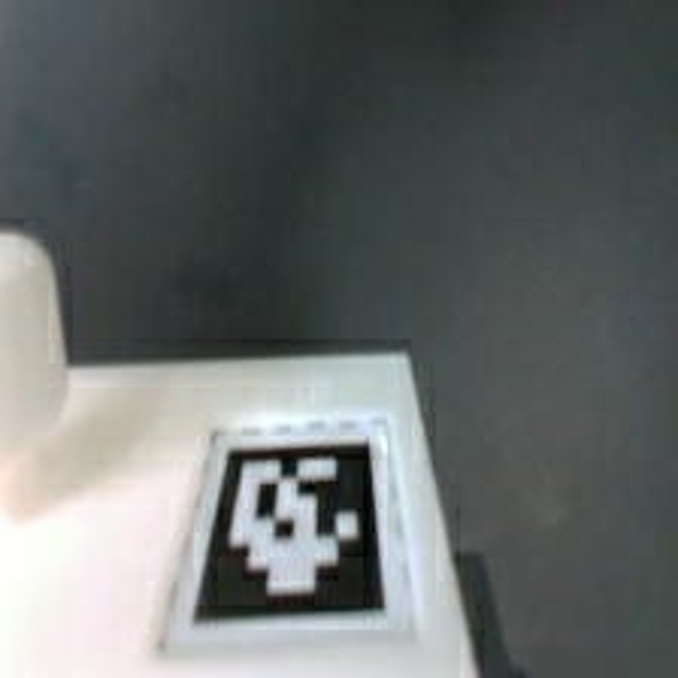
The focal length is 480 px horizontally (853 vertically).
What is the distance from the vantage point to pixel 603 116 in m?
0.12

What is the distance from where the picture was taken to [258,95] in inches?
4.69

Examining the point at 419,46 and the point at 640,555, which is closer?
the point at 419,46

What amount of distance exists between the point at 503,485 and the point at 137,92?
0.12m

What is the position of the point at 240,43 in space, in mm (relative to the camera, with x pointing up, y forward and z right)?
(40, 116, -25)

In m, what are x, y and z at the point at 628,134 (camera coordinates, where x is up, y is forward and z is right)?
(0.028, 0.122, 0.072)

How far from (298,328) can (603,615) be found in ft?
0.37

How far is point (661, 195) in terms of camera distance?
12.5 centimetres

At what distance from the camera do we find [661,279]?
0.428ft

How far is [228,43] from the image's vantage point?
4.57 inches

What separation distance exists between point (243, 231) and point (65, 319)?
52 mm

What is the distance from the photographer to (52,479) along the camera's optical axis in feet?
0.29

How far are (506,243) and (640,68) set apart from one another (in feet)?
0.13

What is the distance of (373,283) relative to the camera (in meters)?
0.13

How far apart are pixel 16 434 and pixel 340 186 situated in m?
0.08

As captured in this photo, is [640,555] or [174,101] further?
[640,555]

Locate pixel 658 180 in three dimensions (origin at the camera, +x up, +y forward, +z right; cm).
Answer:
(2.2, 12.5, 8.2)

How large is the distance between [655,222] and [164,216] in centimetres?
12.9

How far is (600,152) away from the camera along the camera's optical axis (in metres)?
0.12

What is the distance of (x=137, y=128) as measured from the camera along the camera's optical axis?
120 millimetres
